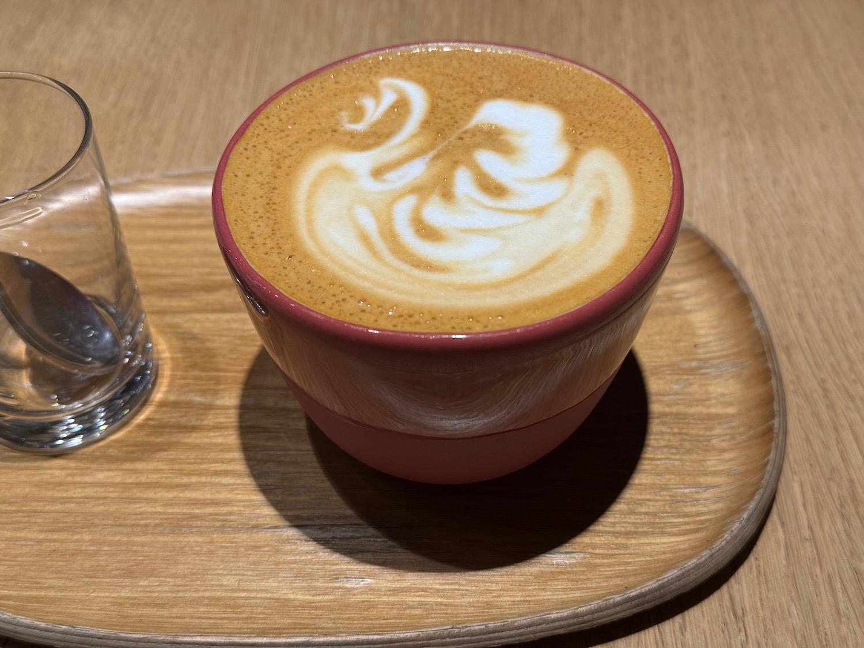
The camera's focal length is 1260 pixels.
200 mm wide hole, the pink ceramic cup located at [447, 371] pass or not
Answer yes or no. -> Yes
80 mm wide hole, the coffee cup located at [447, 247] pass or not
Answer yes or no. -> No
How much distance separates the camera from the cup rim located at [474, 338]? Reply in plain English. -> It's roughly 255 mm from the lens.
